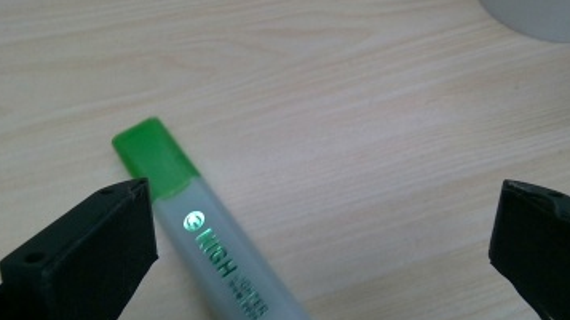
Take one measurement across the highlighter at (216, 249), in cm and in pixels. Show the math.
Physical size: about 2.2 cm
Endpoints: (189, 267), (243, 233)
Apparent size = sqrt((243 - 189)^2 + (267 - 233)^2) = 64 px
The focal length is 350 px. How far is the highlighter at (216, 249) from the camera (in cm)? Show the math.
Depth = focal length * physical size / apparent size = 350 * 2.2 / 64 = 12.0 cm
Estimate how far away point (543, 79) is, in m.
0.19
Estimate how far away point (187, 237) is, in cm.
12.7
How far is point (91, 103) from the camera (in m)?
0.18
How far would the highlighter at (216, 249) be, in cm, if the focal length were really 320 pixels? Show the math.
Depth = focal length * physical size / apparent size = 320 * 2.2 / 64 = 11.0 cm
